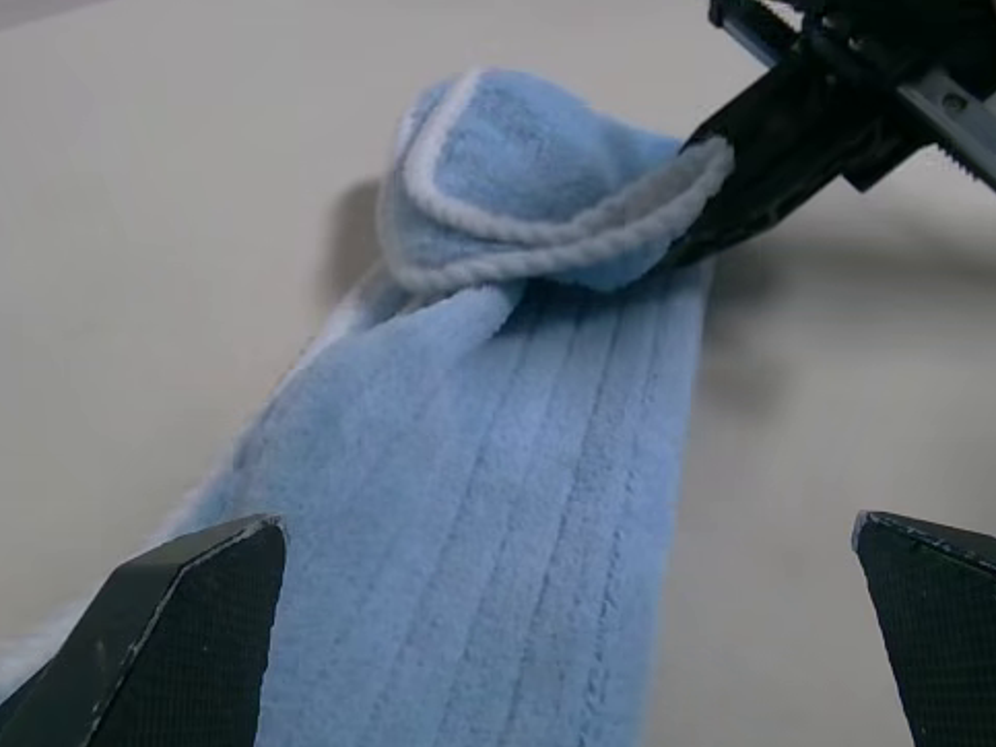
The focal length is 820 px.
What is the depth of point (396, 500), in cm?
16.6
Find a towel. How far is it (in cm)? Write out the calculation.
Pixel: (467, 452)
Opposite edges: (198, 491), (662, 566)
Size in pixels = √((662 - 198)² + (566 - 491)²) = 470 px
Physical size ≈ 9.8 cm
Distance = focal length × physical size / size in pixels = 820 × 9.8 / 470 = 17.1 cm
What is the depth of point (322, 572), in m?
0.151
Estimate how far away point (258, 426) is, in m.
0.175
